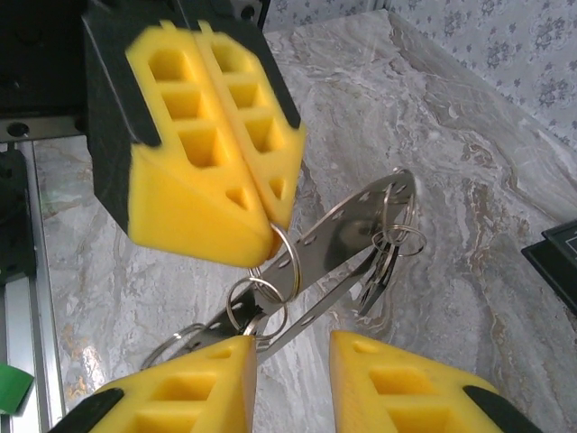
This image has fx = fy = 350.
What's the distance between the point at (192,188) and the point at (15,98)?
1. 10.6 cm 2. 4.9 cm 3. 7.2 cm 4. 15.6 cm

3. 7.2 cm

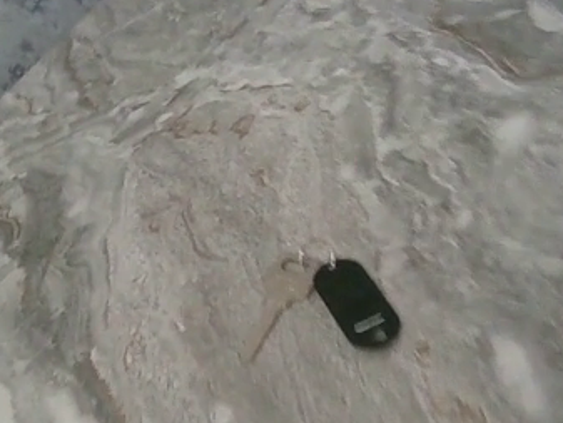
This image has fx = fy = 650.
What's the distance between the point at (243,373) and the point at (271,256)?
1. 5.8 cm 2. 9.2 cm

1. 5.8 cm

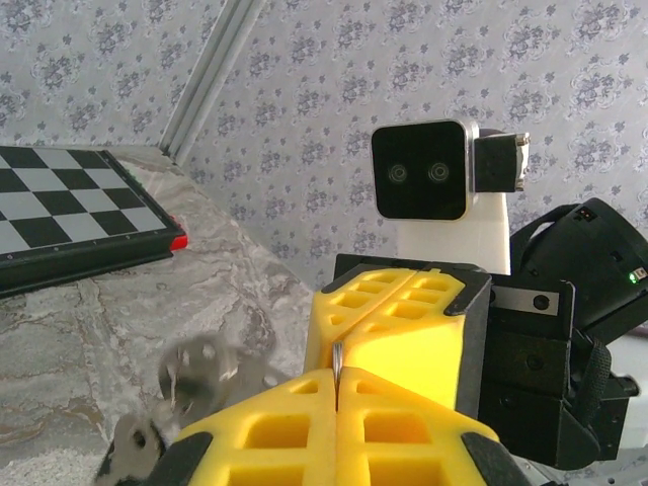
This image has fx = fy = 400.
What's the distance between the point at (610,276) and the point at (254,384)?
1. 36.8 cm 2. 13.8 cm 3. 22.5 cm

1. 36.8 cm

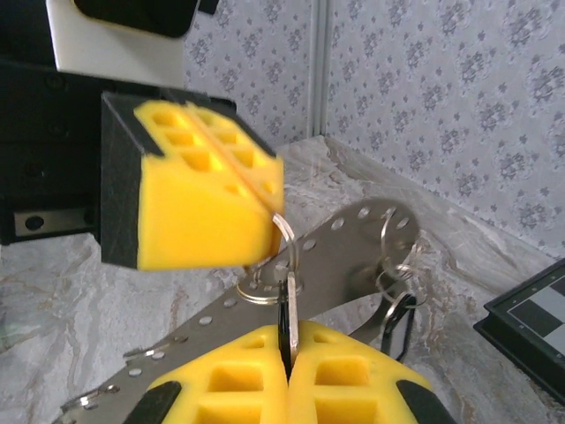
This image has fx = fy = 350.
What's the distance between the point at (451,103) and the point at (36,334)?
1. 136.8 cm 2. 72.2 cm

2. 72.2 cm

